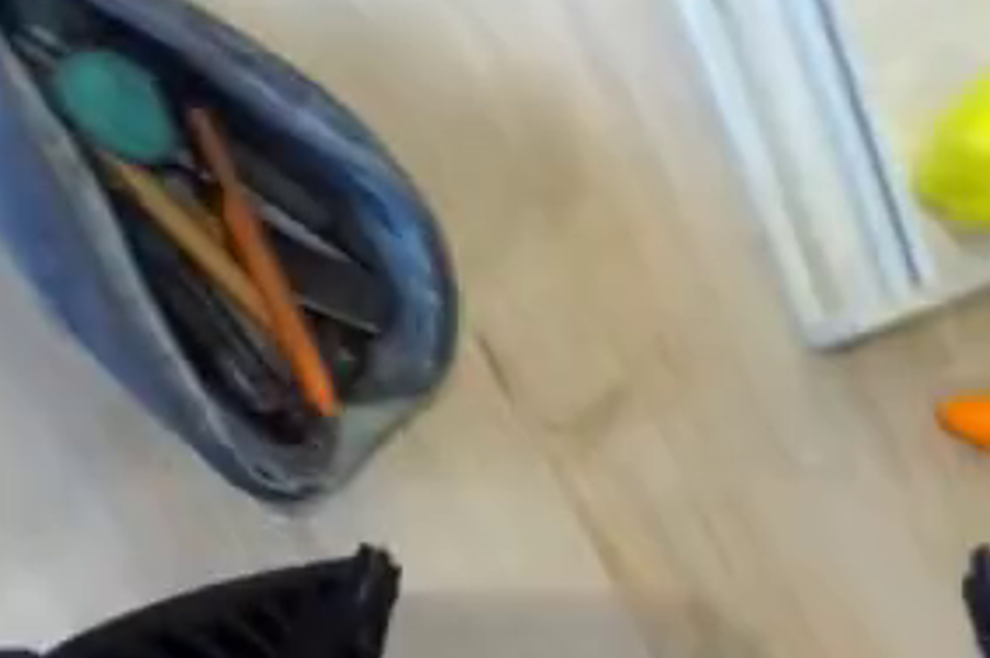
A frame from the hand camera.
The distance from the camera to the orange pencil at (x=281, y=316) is 45 centimeters.
